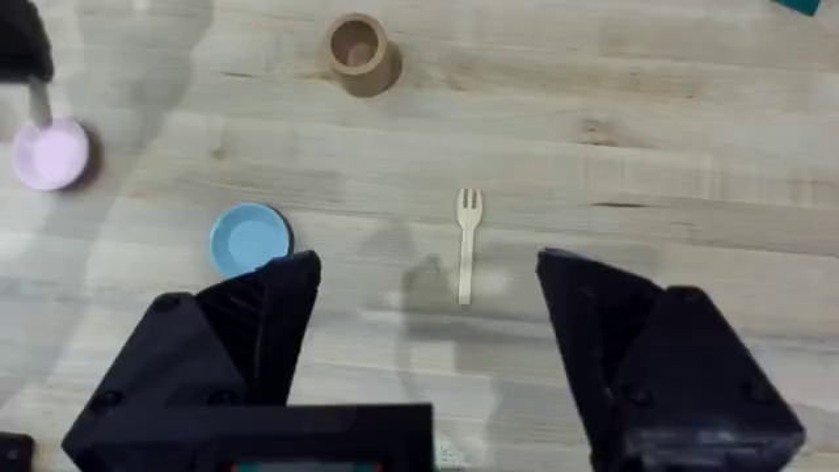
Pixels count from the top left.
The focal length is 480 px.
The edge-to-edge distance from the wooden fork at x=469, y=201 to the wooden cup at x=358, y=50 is 12.2 centimeters.
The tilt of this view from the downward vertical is 4°.
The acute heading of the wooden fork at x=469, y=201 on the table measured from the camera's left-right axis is 90°.
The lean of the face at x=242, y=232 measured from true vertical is 87°.
